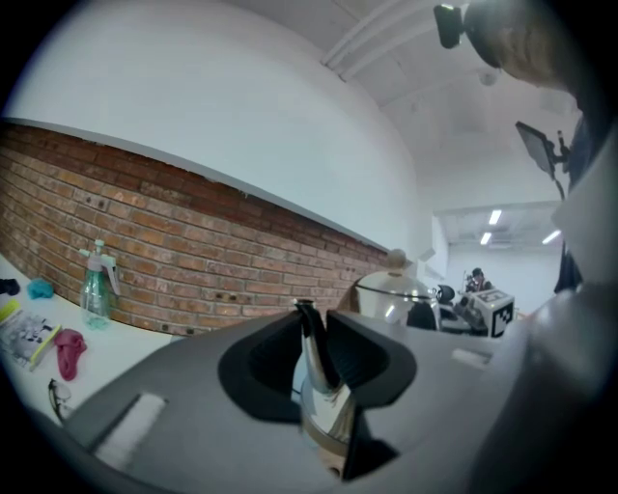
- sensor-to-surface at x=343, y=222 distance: 75.3 cm
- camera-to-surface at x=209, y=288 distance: 50.2 cm
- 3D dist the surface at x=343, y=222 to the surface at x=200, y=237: 66.0 cm
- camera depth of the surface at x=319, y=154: 65.1 cm
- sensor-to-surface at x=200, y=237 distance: 48.5 cm
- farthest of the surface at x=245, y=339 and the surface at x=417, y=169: the surface at x=417, y=169
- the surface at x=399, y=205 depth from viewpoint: 125.7 cm
